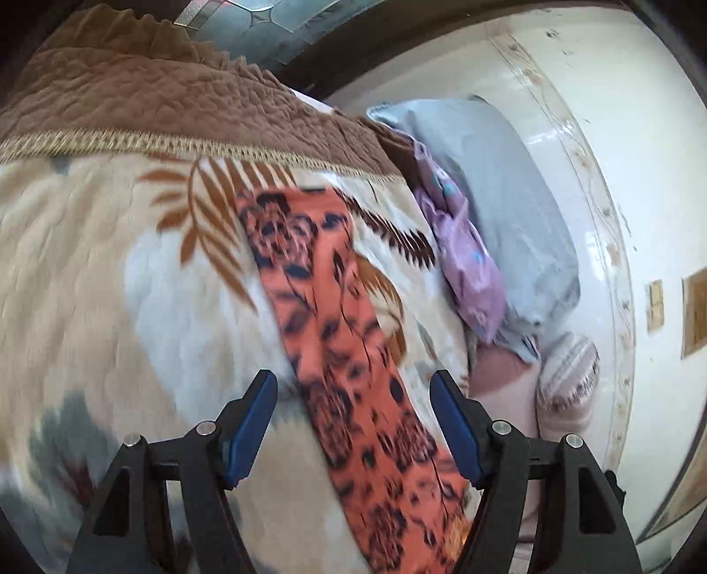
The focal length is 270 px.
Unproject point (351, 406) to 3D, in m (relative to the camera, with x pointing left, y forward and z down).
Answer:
(0.001, 0.209, 0.084)

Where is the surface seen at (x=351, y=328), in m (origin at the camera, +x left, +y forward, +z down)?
(0.001, 0.244, 0.023)

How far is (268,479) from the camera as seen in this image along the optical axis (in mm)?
132

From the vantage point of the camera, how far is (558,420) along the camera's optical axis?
431 millimetres

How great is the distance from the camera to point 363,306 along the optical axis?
0.880 feet

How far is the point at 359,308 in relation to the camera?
10.35 inches

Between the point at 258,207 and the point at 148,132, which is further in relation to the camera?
the point at 258,207

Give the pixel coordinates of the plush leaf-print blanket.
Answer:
[110,287]

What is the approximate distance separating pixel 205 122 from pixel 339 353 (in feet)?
0.721

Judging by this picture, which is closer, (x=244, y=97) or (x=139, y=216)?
(x=139, y=216)

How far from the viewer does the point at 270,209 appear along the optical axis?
19.4 centimetres

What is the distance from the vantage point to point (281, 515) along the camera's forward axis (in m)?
0.127

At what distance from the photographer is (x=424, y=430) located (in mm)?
285

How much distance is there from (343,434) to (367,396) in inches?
1.98

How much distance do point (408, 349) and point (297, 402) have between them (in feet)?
0.628

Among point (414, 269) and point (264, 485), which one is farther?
point (414, 269)

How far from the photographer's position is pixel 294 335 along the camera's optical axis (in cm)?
18.1

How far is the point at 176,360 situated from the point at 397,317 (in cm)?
25.3
